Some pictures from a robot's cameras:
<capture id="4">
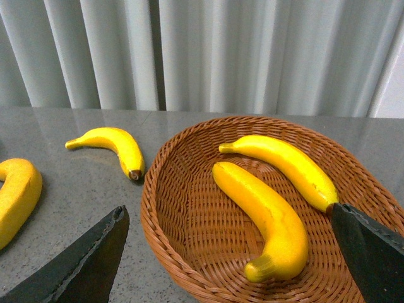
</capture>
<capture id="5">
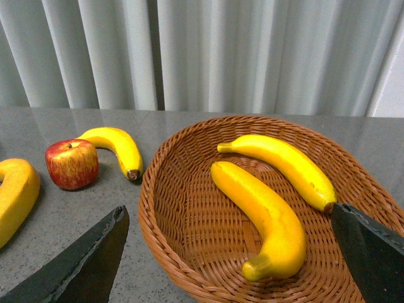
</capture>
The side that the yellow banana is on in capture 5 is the right.
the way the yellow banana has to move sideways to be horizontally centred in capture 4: left.
